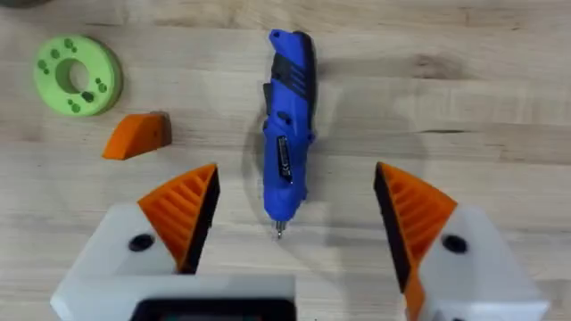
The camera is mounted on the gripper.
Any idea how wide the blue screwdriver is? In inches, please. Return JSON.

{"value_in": 2.1}

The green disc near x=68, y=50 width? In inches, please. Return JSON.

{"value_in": 3.6}

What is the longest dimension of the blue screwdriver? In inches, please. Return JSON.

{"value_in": 7.7}

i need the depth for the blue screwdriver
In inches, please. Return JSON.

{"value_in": 13.1}

